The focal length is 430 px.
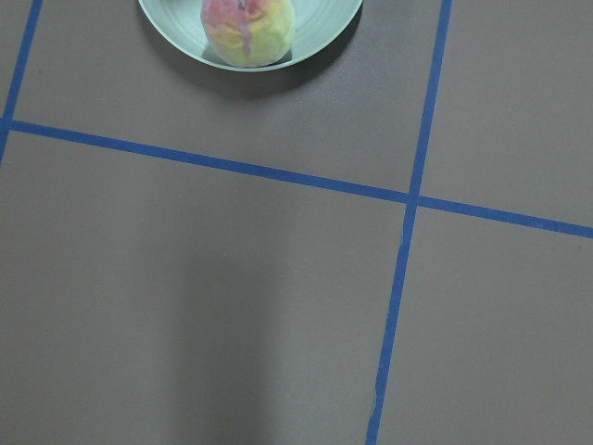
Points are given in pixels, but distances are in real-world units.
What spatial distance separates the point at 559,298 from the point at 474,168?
0.147 metres

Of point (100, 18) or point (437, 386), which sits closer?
point (437, 386)

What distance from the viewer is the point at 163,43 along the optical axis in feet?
1.400

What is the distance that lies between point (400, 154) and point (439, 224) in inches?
3.06

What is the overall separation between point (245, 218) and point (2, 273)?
0.240 m

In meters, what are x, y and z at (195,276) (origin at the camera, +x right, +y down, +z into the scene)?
(-0.097, 0.054, 0.410)

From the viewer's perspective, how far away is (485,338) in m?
0.403

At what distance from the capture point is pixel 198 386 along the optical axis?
402 mm

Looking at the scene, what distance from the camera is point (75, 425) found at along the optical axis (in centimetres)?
39.9

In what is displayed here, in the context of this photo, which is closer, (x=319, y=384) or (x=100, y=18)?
(x=319, y=384)

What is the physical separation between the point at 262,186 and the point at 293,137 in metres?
0.057

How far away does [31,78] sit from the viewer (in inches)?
16.74

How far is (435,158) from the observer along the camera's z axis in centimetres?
41.6

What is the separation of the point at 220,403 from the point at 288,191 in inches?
8.29

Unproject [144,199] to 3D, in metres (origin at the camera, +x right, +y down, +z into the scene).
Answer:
(-0.148, -0.021, 0.416)

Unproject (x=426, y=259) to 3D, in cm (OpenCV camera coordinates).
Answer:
(12.4, 3.7, 40.9)

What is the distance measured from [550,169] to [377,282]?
201mm

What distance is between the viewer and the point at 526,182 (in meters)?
0.413

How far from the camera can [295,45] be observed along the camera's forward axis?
0.412 meters

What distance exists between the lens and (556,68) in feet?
1.382
